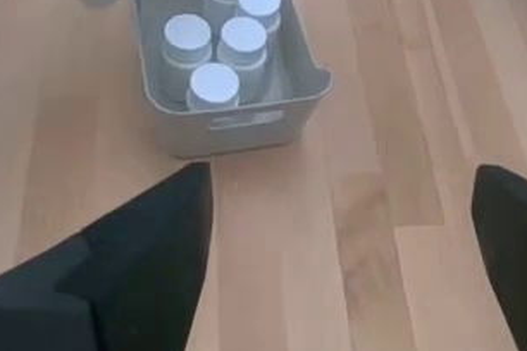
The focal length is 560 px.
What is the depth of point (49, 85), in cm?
46.7
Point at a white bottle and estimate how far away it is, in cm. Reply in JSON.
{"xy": [186, 31], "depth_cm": 43.6}
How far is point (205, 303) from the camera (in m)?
0.395
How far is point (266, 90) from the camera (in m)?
0.486
